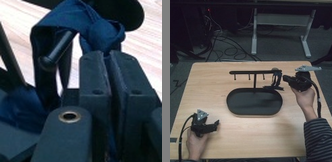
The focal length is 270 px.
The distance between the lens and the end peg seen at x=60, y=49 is 95 mm.
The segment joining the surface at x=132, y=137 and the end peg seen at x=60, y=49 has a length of 38 mm.
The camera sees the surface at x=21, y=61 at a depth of 360 mm.
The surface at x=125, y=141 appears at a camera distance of 82 mm.
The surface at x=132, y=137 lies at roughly 81 mm from the camera.
